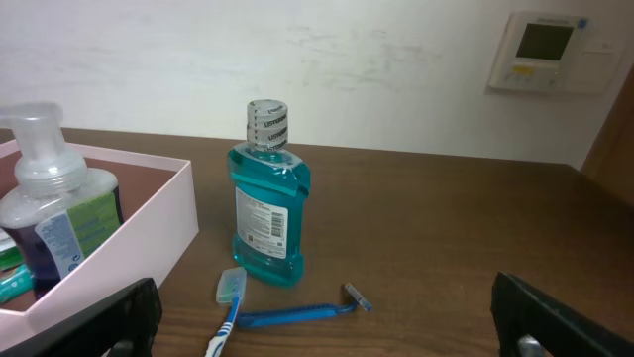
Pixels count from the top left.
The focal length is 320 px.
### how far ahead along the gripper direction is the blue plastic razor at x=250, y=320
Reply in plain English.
Ignoring sideways offset, the blue plastic razor at x=250, y=320 is ahead of the fingertips along the approach axis by 12.2 cm.

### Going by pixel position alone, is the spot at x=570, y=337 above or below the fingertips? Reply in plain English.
In the photo, the spot at x=570, y=337 is below the fingertips.

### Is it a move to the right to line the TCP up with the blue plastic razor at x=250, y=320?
No.

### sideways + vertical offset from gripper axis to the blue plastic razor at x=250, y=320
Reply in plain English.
Aligning the claw with the blue plastic razor at x=250, y=320 in gripper coordinates takes 5.4 cm to the left and 14.9 cm down.

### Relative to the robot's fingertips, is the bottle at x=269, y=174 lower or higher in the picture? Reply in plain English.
In the picture, the bottle at x=269, y=174 appears higher than the robot's fingertips.

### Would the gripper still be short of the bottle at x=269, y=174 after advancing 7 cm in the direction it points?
Yes.

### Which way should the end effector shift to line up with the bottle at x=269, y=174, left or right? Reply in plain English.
To center on the bottle at x=269, y=174, the arm must translate left.

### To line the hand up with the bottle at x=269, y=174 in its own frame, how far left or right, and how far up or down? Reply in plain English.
The in-plane displacement from the gripper axis to the bottle at x=269, y=174 amounts to 3.6 cm to the left and 3.1 cm down.

